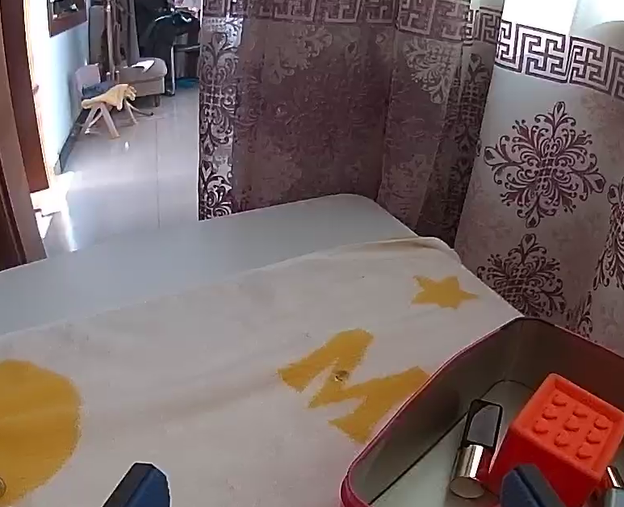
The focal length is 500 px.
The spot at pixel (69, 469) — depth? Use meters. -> 0.248 m
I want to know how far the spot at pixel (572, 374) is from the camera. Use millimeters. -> 275 mm
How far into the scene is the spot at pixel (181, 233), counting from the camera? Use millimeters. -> 517 mm
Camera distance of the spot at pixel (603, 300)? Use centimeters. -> 40.7 cm
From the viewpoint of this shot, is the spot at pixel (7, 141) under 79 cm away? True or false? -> false
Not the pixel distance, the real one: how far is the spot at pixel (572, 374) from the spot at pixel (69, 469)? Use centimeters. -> 31.6 cm
